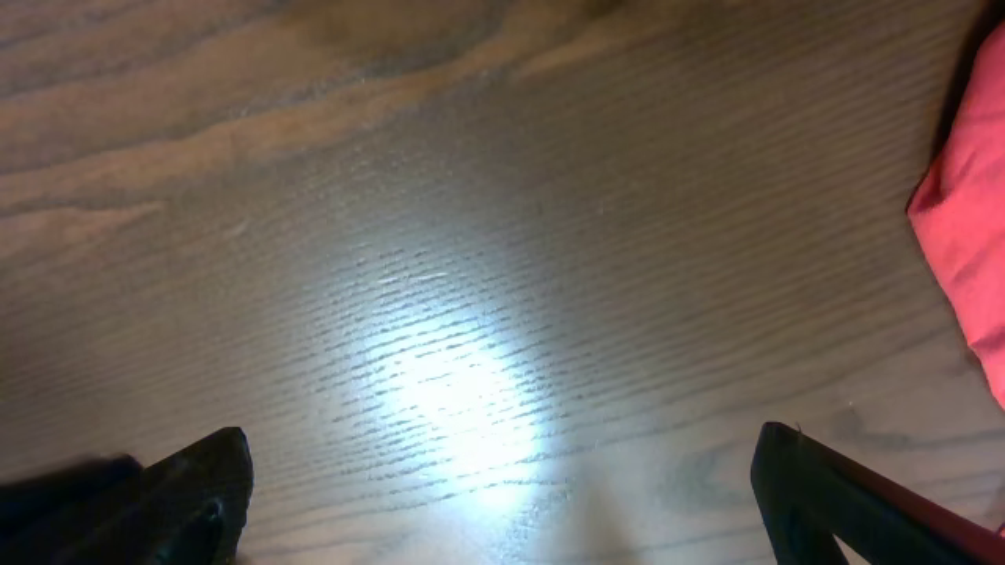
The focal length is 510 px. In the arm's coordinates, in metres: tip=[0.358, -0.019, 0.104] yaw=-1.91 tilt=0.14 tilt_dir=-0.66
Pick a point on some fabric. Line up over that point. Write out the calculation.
Fabric: pixel (958, 203)
Going straight down, the gripper lands at: (487, 282)
Gap right in the picture ≈ 0.180 m
Gap up in the picture ≈ 0.033 m
Picture right, in the arm's axes = (cos(yaw), sin(yaw)) = (cos(-1.91), sin(-1.91)) = (-0.333, -0.943)
Picture up, in the arm's axes = (-sin(yaw), cos(yaw)) = (0.943, -0.333)
Move = gap right · picture right + gap up · picture up = 0.180 · (-0.333, -0.943) + 0.033 · (0.943, -0.333) = (-0.029, -0.181) m
Goal = tip + move = (0.358, -0.019) + (-0.029, -0.181) = (0.329, -0.200) m
Length of the move = √((-0.029)² + (-0.181)²) = 0.183 m
Already lined up (within 0.02 m)? 0.183 ≥ 0.02, so no
